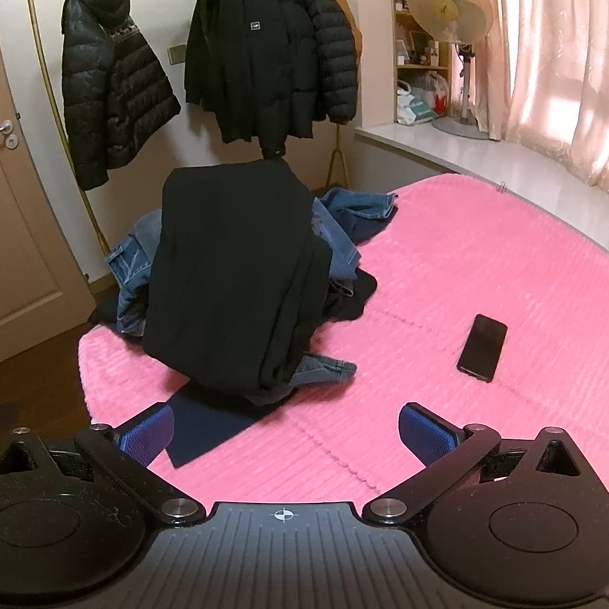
Input: To fill a windowsill from end to end, which would you need a greater number of, the black phone at pixel (482, 348) or the black garment at pixel (232, 286)?
Output: the black phone
Input: Claim one says the black garment at pixel (232, 286) is the smaller object; claim two says the black phone at pixel (482, 348) is the smaller object. Which is wrong, claim one or claim two?
Output: claim one
